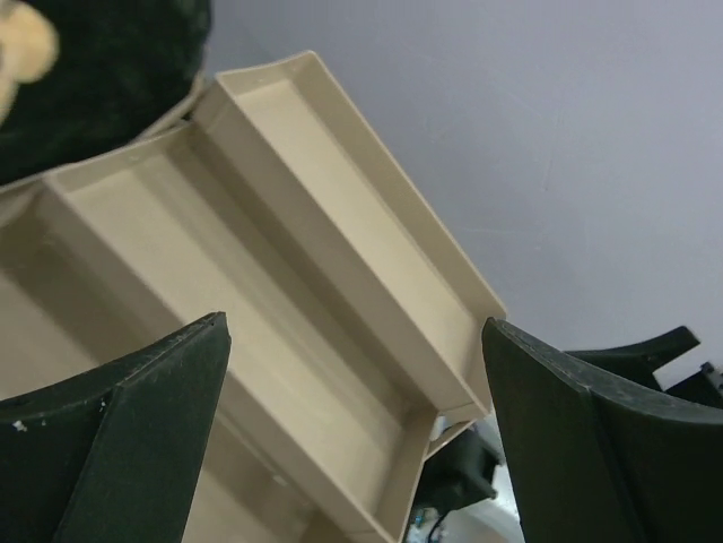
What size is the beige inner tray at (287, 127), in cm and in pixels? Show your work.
True size ≈ 37.8 cm
Opposite edges: (236, 70), (487, 405)
Size in the image = √((487 − 236)² + (405 − 70)²) = 419 px
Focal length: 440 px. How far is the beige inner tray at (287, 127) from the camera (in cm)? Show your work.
Distance from the camera = focal length × true size ÷ size in the image = 440 × 37.8 ÷ 419 = 39.7 cm
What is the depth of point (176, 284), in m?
0.354
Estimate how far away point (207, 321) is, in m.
0.133
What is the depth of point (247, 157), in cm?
36.0
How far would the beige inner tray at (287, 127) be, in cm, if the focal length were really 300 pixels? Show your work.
Distance from the camera = focal length × true size ÷ size in the image = 300 × 37.8 ÷ 419 = 27.1 cm
